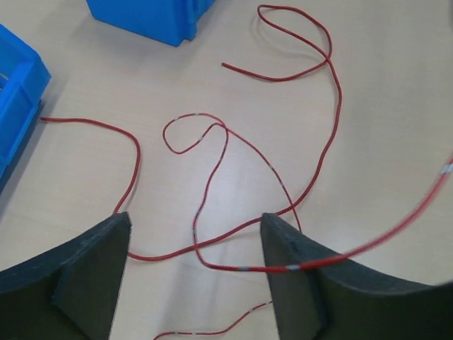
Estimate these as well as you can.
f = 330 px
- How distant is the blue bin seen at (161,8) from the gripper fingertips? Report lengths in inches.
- 11.6 inches
